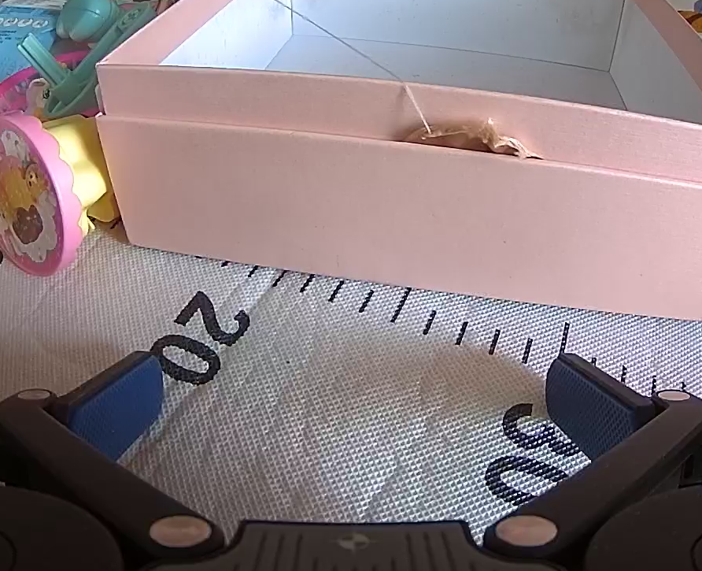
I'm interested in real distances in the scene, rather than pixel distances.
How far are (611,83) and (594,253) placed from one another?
18.7cm

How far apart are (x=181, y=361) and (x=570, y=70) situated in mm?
264

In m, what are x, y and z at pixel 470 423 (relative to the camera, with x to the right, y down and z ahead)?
(0.031, 0.037, 0.151)

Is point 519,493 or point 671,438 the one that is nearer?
point 671,438

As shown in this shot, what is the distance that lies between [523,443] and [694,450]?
7.2 centimetres

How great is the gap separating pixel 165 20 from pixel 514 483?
0.169 metres

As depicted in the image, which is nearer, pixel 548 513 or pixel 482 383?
pixel 548 513

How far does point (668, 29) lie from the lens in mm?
208

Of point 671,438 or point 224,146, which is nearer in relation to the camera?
point 671,438

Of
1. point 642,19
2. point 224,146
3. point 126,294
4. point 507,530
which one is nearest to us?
point 507,530

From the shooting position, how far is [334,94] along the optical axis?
14.2 cm

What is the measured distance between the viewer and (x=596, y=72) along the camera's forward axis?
11.88 inches

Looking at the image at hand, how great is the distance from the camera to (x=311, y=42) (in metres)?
0.314

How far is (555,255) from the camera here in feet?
0.528

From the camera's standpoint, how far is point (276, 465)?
14.2 cm

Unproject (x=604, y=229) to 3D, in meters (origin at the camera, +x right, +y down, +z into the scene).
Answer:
(0.070, -0.014, 0.151)

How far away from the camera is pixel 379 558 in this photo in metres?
0.055

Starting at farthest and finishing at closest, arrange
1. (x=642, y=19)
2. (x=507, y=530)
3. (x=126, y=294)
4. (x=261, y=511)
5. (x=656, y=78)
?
(x=642, y=19) > (x=656, y=78) > (x=126, y=294) > (x=261, y=511) > (x=507, y=530)

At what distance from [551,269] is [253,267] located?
95mm

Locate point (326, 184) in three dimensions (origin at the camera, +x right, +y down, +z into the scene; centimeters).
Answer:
(-0.7, -2.8, 16.0)

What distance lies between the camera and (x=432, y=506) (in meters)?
0.134

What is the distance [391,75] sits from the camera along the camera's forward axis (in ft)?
0.948

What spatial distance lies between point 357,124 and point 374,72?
0.525ft
